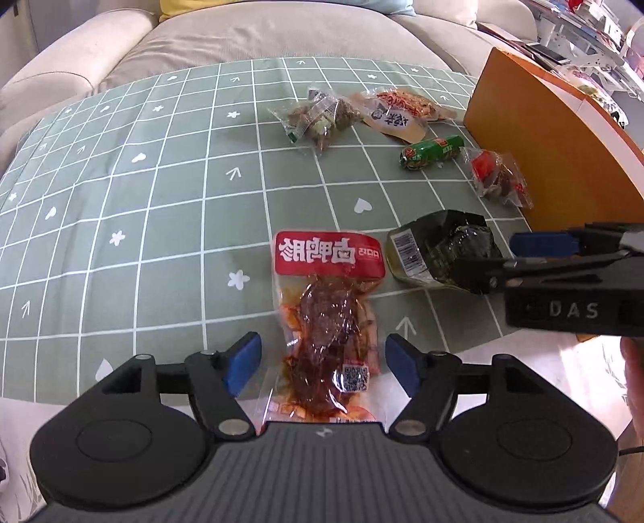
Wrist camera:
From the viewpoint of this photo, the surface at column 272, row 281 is 0.185 meters away.
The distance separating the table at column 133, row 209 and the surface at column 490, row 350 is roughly 0.286 meters.
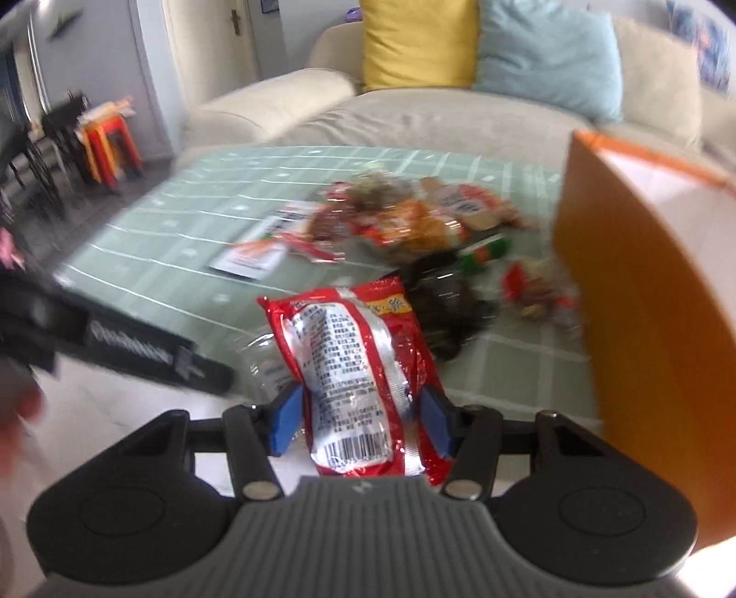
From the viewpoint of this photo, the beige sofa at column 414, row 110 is 0.653 meters away.
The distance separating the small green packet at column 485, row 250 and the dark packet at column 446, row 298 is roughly 0.070 meters.
